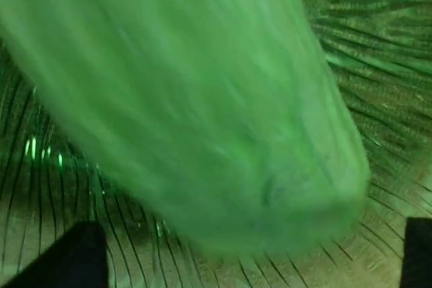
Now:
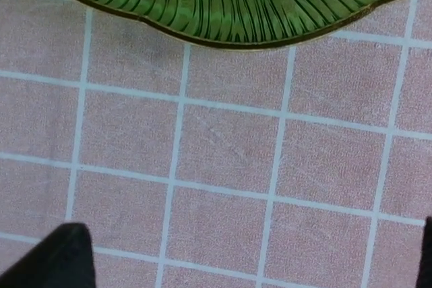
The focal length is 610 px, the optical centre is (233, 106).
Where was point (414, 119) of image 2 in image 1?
out of view
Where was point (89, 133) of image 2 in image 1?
out of view
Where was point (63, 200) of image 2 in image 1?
out of view
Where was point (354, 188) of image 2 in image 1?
out of view
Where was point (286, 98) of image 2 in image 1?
out of view
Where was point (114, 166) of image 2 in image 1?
out of view
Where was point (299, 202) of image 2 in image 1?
out of view
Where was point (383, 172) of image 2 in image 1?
out of view
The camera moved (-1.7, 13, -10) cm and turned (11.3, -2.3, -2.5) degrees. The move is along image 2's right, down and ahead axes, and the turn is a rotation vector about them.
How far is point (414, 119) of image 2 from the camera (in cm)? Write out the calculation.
In image 1: out of view, so can't triangulate
Estimated depth ≈ 27.0 cm
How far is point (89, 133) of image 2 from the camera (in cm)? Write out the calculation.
In image 1: out of view, so can't triangulate
Estimated depth ≈ 29.2 cm
